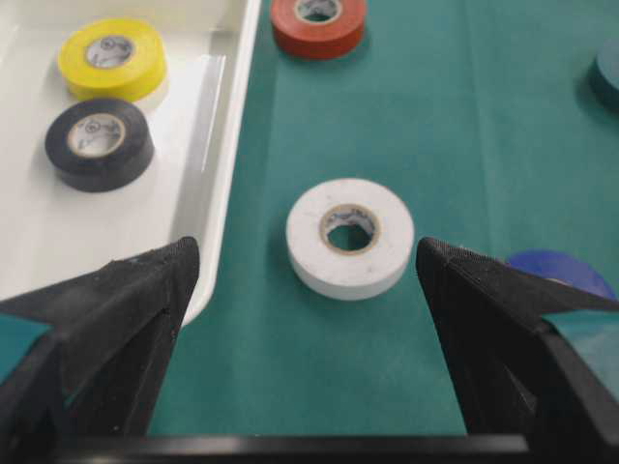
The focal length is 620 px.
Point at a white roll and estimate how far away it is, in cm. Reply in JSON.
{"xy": [351, 275], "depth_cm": 35.5}
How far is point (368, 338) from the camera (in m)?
0.354
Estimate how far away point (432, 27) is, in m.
0.491
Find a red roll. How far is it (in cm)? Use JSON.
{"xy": [312, 29], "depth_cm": 46.5}
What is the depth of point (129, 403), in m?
0.127
